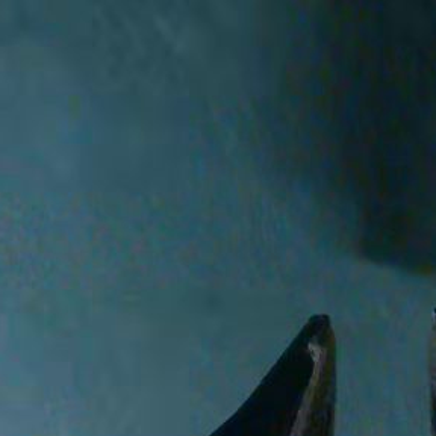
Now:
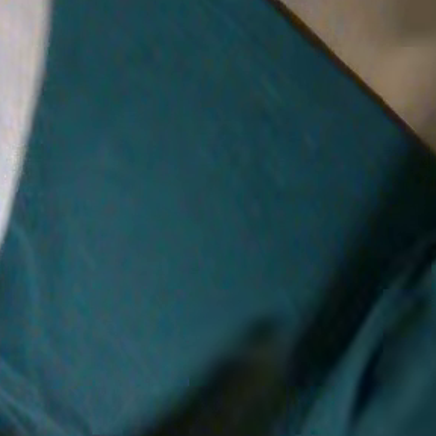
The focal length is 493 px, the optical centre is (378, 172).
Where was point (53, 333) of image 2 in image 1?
out of view
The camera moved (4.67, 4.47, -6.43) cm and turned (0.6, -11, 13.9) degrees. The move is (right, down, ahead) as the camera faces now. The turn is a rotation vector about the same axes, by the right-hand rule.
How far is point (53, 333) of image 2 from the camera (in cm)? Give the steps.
In image 1: out of view, so can't triangulate
Estimated depth ~ 32.3 cm
